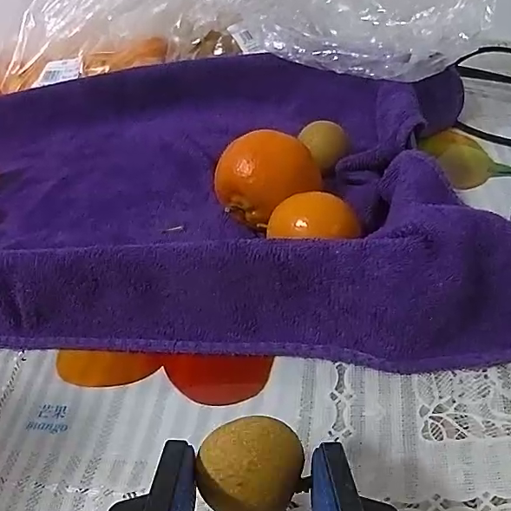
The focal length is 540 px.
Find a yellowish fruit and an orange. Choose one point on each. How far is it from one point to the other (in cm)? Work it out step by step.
Yellowish fruit: pixel (250, 461), depth ≈ 11.1 cm
Orange: pixel (265, 167), depth ≈ 19.9 cm
Difference across the image ≈ 8.9 cm
Depth difference = 19.9 − 11.1 = 8.8 cm
Total distance = √(difference across the image² + depth difference²) = √(8.9² + 8.8²) = 12.5 cm
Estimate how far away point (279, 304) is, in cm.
16.9
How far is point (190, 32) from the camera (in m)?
0.372
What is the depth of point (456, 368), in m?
0.163
